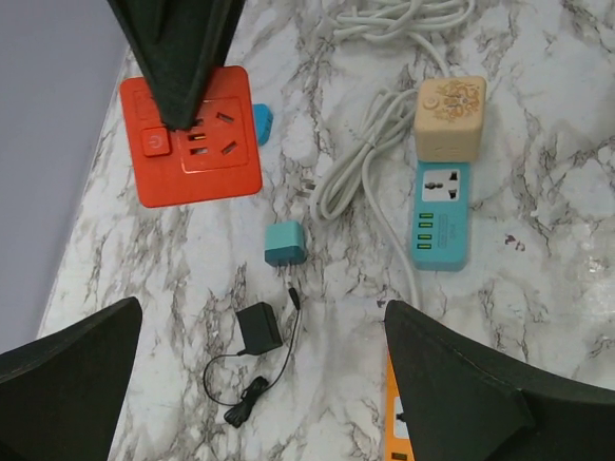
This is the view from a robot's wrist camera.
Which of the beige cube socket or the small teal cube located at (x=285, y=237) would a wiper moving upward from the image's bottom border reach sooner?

The small teal cube

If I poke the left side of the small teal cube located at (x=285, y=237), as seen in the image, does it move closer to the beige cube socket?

Yes

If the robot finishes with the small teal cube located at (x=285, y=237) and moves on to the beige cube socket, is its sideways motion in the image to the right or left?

Right

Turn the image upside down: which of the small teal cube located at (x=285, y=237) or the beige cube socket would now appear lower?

The beige cube socket

